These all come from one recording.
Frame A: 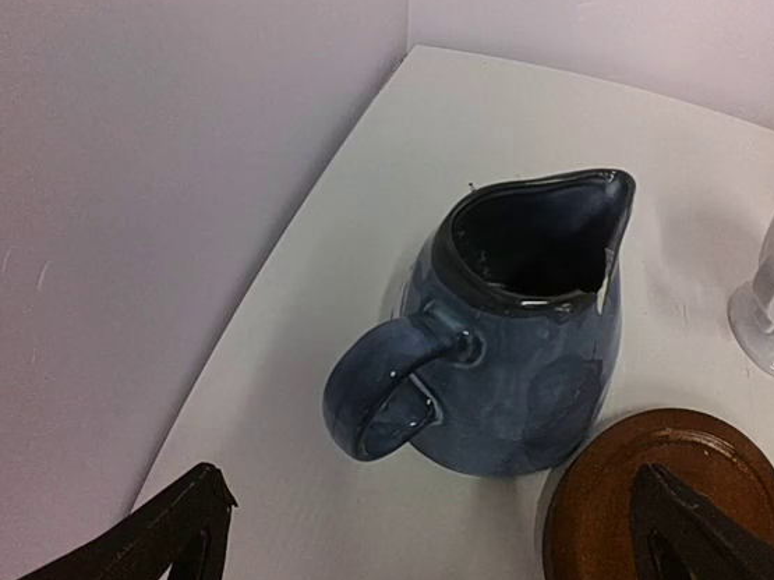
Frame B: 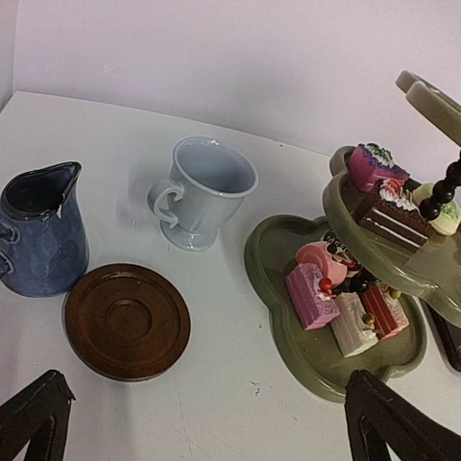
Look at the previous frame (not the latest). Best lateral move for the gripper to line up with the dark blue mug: right.
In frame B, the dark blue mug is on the left.
